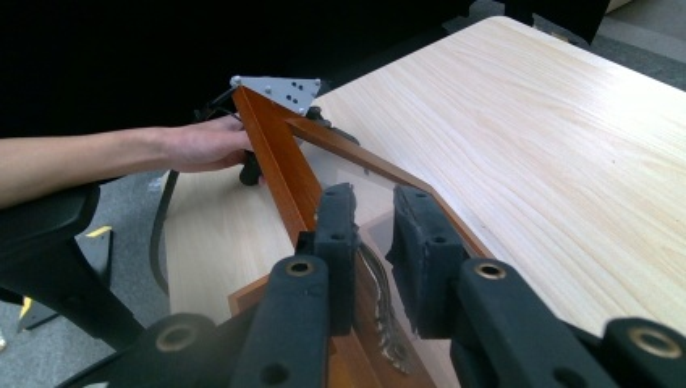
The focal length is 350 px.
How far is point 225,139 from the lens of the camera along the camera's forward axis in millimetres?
356

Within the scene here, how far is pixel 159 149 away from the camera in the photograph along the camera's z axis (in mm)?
369

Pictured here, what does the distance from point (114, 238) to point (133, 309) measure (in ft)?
1.34

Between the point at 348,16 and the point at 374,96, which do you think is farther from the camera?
the point at 348,16

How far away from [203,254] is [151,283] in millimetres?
1045

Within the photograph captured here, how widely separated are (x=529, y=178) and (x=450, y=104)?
0.15m

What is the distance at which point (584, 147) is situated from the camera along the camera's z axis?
14.60 inches

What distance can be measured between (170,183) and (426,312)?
17.70 inches

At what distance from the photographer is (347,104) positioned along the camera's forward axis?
52.3 centimetres

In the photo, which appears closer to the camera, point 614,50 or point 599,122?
point 599,122

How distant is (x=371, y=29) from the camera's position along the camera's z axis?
91.1 centimetres

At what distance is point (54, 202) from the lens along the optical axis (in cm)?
37.1

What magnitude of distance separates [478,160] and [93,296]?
521 mm

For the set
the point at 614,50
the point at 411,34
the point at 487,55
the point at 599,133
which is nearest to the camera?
the point at 599,133

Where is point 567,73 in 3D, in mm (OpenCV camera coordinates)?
(290, -155, 450)

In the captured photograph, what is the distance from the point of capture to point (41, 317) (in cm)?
126.7

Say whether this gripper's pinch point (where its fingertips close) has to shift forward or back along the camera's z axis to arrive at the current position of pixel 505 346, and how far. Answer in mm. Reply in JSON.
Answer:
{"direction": "back", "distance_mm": 59}

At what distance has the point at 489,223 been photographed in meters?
0.34

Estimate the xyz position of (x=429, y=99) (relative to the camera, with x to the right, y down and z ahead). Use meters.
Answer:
(0.120, -0.130, 0.485)

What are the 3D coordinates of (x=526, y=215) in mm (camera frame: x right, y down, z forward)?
(177, 21, 338)

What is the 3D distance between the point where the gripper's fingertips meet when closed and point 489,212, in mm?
275

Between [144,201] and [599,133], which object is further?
[144,201]

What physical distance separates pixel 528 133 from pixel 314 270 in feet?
1.34

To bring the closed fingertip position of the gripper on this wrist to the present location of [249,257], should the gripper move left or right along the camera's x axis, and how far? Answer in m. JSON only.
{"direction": "left", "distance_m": 0.110}

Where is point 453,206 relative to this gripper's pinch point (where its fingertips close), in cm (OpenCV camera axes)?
(10.7, 0.6, 25.3)

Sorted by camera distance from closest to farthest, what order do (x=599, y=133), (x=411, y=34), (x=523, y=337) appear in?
(x=523, y=337) < (x=599, y=133) < (x=411, y=34)

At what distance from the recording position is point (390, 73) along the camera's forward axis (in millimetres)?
546
